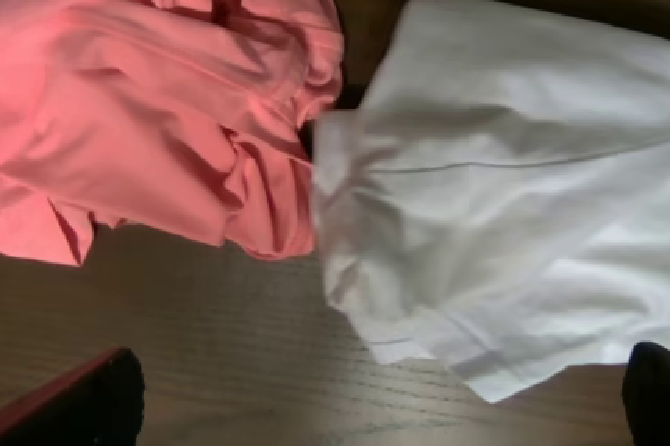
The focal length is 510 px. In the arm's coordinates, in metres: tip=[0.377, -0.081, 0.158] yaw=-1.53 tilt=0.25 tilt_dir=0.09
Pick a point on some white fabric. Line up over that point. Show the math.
White fabric: at (592, 181)
Where the gripper would land: (374, 211)
Offset right in the image ≈ 0.093 m
Offset up in the image ≈ 0.012 m
Image right, in the arm's axes = (cos(yaw), sin(yaw)) = (cos(-1.53), sin(-1.53)) = (0.041, -0.999)
Image up, in the arm's axes = (-sin(yaw), cos(yaw)) = (0.999, 0.041)
Move = offset right · image right + offset up · image up = 0.093 · (0.041, -0.999) + 0.012 · (0.999, 0.041) = (0.016, -0.092) m
Goal = tip + move = (0.377, -0.081) + (0.016, -0.092) = (0.393, -0.173) m
Length of the move = √(0.016² + (-0.092)²) = 0.093 m
Lined up already (within 0.02 m)? 0.093 ≥ 0.02, so no
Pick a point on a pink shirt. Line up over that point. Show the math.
Pink shirt: at (103, 103)
Where the gripper would land: (374, 211)
Offset right in the image ≈ -0.114 m
Offset up in the image ≈ 0.044 m
Image right, in the arm's axes = (cos(yaw), sin(yaw)) = (cos(-1.53), sin(-1.53)) = (0.041, -0.999)
Image up, in the arm's axes = (-sin(yaw), cos(yaw)) = (0.999, 0.041)
Move = offset right · image right + offset up · image up = -0.114 · (0.041, -0.999) + 0.044 · (0.999, 0.041) = (0.039, 0.116) m
Goal = tip + move = (0.377, -0.081) + (0.039, 0.116) = (0.416, 0.035) m
Length of the move = √(0.039² + 0.116²) = 0.122 m
Lined up already (within 0.02 m)? 0.122 ≥ 0.02, so no
